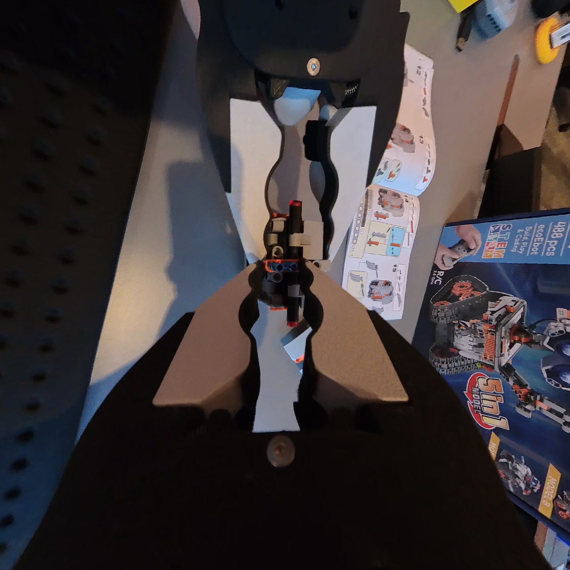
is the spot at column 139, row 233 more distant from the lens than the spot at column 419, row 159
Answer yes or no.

No

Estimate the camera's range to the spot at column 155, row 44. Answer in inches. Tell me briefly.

About 7.1 inches.

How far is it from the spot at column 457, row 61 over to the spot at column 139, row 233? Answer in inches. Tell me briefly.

My estimate is 19.9 inches.

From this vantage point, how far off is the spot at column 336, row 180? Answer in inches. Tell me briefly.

That's 5.4 inches.

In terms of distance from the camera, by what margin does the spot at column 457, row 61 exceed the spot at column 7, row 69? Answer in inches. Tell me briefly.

Around 8.4 inches, I think.

